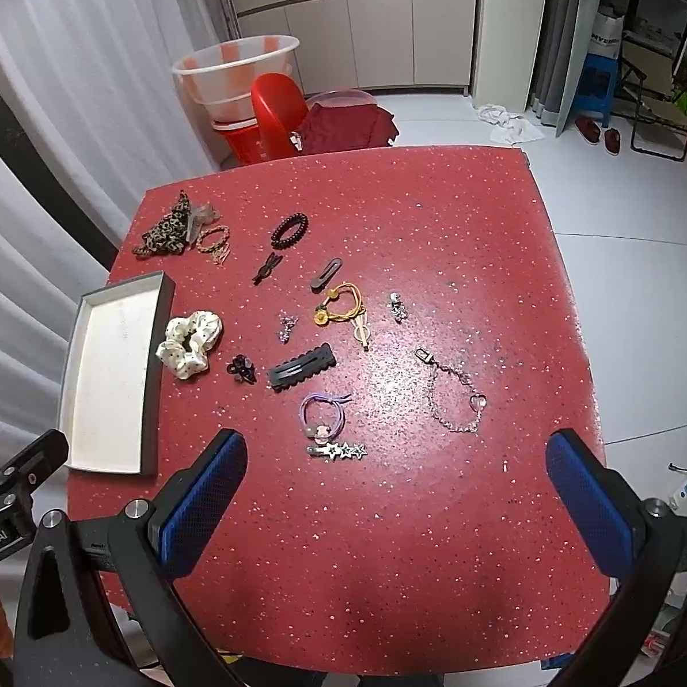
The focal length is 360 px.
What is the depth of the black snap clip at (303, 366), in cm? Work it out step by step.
Real size ≈ 8.5 cm
Edge pixels: (267, 383), (333, 353)
Size in pixels = √((333 − 267)² + (383 − 353)²) = 72 px
Distance from the camera = focal length × real size / size in pixels = 360 × 8.5 / 72 = 42.5 cm
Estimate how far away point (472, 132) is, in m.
1.460
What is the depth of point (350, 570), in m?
0.307
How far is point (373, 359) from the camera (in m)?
0.406
